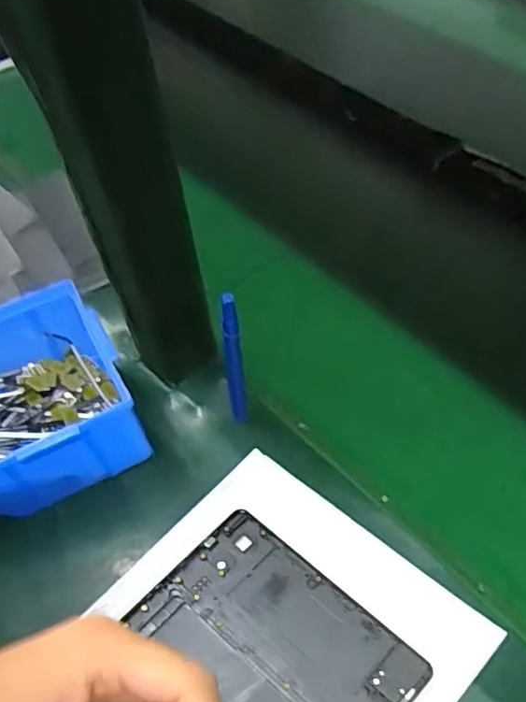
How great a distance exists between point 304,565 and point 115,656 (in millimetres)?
161

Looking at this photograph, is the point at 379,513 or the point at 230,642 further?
the point at 379,513

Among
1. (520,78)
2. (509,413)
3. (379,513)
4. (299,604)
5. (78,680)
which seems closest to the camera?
(78,680)

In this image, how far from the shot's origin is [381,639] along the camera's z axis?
0.916 ft

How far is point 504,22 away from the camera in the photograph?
2.759 ft

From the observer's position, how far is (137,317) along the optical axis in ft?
1.369

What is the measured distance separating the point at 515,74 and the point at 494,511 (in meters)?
0.626

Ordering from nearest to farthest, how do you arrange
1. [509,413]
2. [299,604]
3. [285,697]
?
[285,697], [299,604], [509,413]

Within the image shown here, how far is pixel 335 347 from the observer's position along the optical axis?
0.445m

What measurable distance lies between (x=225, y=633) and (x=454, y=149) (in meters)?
0.508

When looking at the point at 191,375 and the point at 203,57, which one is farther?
the point at 203,57

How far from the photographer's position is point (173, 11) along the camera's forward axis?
0.887 meters

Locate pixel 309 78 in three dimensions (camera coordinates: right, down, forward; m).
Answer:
(0.056, -0.269, 0.723)

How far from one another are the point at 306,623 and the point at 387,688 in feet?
0.193

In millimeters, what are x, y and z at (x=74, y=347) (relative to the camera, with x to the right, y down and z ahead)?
(-136, 8, 432)

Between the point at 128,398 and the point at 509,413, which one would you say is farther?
the point at 509,413

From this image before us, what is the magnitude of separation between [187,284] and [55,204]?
0.218 metres

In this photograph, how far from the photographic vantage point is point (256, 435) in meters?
0.390

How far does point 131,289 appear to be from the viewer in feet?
1.343

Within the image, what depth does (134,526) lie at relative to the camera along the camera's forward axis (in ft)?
1.162

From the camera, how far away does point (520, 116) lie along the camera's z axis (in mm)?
799

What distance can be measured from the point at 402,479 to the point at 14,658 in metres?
0.257

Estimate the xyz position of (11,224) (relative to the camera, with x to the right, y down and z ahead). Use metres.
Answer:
(-0.219, -0.093, 0.560)
